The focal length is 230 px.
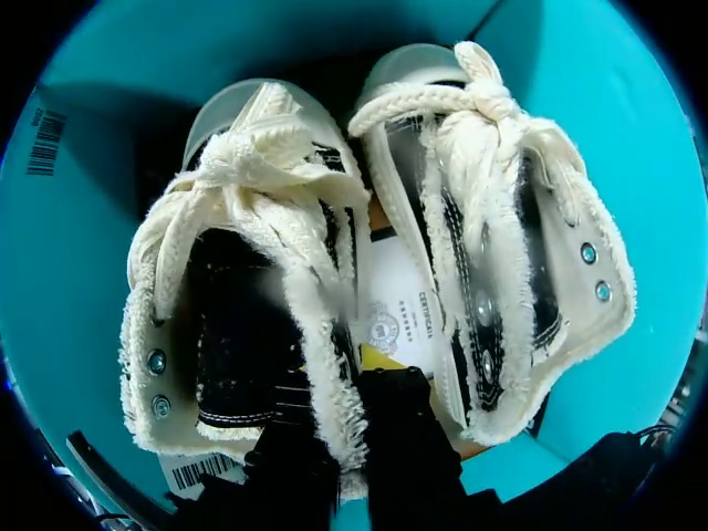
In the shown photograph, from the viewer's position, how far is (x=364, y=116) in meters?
0.08

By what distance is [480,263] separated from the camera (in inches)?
2.37

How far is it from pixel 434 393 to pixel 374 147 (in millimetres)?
174

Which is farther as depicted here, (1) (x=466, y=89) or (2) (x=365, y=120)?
(2) (x=365, y=120)

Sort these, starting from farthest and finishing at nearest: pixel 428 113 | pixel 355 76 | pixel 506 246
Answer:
1. pixel 355 76
2. pixel 428 113
3. pixel 506 246

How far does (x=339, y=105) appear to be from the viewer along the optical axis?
0.13 meters

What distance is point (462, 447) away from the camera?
15.7cm

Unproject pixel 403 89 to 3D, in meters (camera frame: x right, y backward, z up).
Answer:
(0.020, -0.074, 0.070)

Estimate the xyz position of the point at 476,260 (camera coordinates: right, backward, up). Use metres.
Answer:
(0.036, -0.063, 0.000)

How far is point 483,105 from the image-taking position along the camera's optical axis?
0.201 feet

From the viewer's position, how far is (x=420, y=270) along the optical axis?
0.14m

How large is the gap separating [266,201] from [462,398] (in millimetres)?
139

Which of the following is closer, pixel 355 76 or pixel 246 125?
pixel 246 125

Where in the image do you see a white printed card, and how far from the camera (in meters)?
(404,315), 0.150 meters

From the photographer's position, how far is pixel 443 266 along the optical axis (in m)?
0.08

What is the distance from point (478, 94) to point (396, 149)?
0.04m

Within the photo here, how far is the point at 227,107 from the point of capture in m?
0.08

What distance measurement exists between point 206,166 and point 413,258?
0.12 meters
